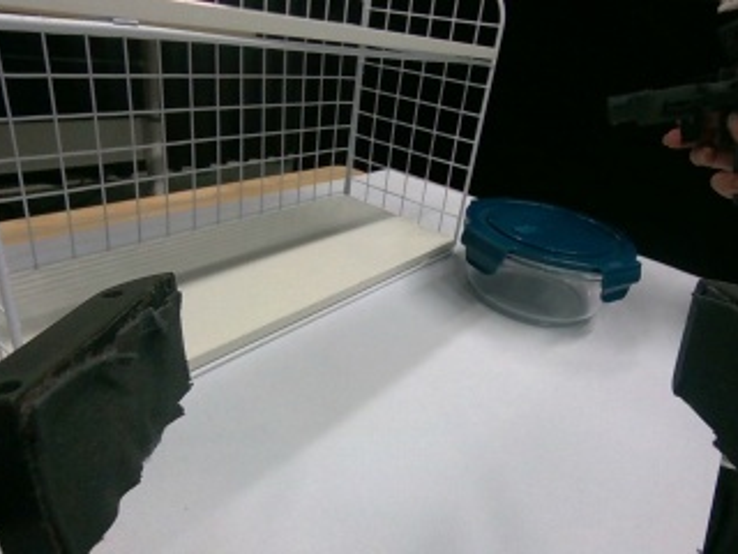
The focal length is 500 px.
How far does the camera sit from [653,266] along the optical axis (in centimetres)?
57.5

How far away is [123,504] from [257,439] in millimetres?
68

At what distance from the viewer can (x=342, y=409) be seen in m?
0.296

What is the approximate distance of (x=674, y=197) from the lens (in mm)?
617

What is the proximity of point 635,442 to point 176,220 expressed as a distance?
16.56 inches

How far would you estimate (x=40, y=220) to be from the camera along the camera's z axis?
0.443 meters

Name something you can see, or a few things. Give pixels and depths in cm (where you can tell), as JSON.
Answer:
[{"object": "white two-level wire rack", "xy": [181, 139]}, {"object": "dark teal lid", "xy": [547, 238], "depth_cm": 40.5}]

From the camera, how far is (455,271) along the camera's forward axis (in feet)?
1.606

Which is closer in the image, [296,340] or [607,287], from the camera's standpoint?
[296,340]

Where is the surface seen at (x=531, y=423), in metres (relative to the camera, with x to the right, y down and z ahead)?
(0.101, 0.091, 0.307)

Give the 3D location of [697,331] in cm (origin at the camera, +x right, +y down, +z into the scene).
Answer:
(5.6, 0.9, 8.3)

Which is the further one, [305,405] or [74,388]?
[305,405]

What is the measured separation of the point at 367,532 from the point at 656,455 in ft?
0.611

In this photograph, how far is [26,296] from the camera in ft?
1.078

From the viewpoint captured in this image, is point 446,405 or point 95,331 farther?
point 446,405

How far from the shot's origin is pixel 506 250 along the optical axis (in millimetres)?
390

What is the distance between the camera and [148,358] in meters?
0.078

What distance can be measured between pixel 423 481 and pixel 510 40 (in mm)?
656
